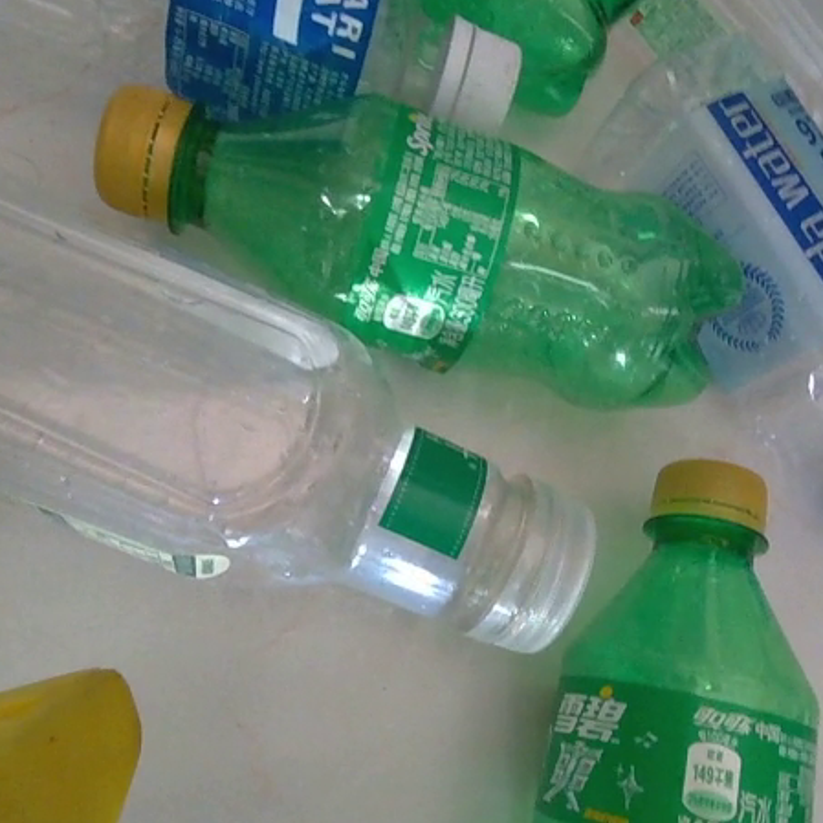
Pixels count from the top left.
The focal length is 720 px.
Operator: A box must be placed so both the white cap at <484, 63> and the green bottle at <679, 767> are to its right in the image. Which one should it sit just beside, the white cap at <484, 63> or the green bottle at <679, 767>?
Robot: the white cap
Operator: To find the yellow cap at <142, 125> in a copy of this photo rotated 180 degrees, should you look on the left or right?
Robot: right
Operator: Sharing only one half of the picture, right or left, which half would mostly leave out the green bottle at <679, 767>?
Robot: left
Operator: Suppose a pointer is wrongly resting on the white cap at <484, 63> instead of the yellow cap at <142, 125>. To fix it, should it slide right or left in the picture?
Robot: left
